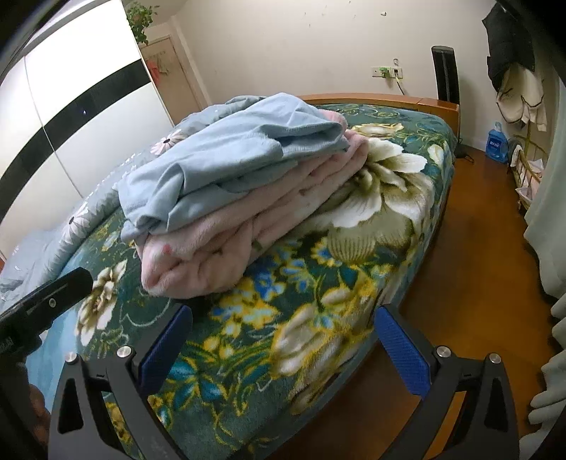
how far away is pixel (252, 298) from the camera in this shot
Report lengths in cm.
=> 19.3 centimetres
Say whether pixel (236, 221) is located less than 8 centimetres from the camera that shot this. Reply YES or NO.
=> NO
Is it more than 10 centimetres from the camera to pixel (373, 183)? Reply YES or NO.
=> YES
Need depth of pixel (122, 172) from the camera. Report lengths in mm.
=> 584 millimetres
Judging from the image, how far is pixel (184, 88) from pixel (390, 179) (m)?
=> 3.751 metres
